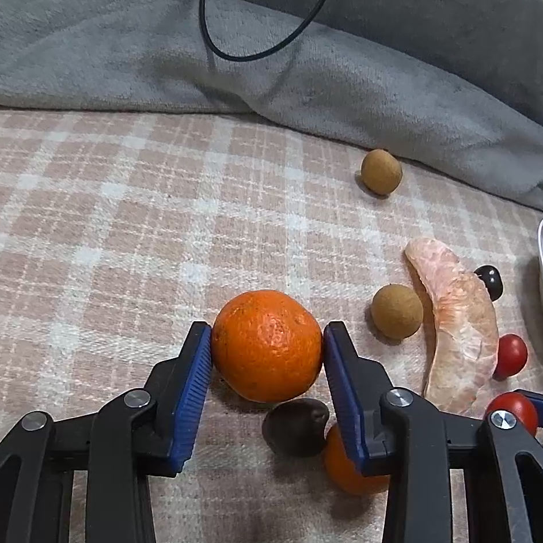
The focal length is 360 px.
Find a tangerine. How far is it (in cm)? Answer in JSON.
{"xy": [267, 339], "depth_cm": 11.0}
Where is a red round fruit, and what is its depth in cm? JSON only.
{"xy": [516, 404], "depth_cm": 12.2}
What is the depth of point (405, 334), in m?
0.156
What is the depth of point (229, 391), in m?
0.127
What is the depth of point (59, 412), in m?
0.099
